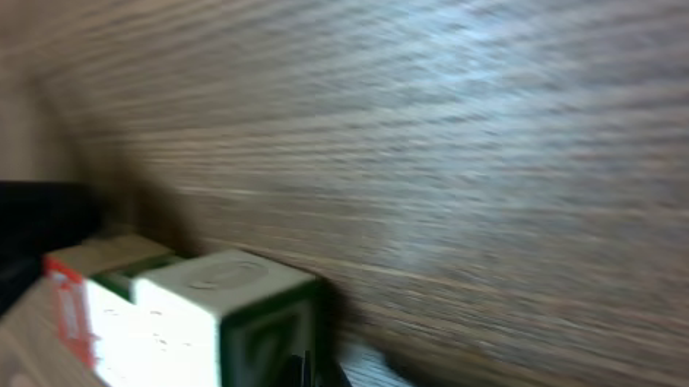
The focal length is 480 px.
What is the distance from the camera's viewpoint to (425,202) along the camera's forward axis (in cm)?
8.8

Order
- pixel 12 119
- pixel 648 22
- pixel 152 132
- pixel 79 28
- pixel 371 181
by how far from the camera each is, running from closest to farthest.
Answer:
pixel 648 22, pixel 371 181, pixel 152 132, pixel 79 28, pixel 12 119

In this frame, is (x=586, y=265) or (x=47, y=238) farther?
(x=47, y=238)

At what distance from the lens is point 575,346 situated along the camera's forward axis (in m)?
0.075

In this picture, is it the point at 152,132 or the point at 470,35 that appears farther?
the point at 152,132

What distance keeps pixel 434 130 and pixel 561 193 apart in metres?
0.023

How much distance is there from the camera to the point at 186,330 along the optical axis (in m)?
0.093

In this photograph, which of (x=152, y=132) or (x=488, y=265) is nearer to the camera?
(x=488, y=265)

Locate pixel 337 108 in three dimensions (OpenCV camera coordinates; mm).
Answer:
(-2, -17, 97)

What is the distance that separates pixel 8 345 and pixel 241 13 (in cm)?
34.4

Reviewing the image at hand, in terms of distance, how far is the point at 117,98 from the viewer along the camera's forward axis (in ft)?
0.512

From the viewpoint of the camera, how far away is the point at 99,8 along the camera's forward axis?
0.154 metres

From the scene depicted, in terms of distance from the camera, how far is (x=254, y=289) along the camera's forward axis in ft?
0.324

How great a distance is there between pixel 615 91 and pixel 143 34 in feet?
0.414

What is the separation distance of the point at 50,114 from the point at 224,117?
0.408ft

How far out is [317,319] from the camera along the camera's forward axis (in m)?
0.106

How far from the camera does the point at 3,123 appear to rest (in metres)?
0.243

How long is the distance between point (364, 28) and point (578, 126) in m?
0.042

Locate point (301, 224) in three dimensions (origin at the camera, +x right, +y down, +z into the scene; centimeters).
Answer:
(-1.0, 0.7, 10.9)

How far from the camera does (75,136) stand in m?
0.184

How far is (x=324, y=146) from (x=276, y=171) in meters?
0.017

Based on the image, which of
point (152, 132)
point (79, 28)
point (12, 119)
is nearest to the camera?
point (152, 132)

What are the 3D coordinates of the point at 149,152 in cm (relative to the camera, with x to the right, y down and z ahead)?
(-6.3, -1.3, 14.8)
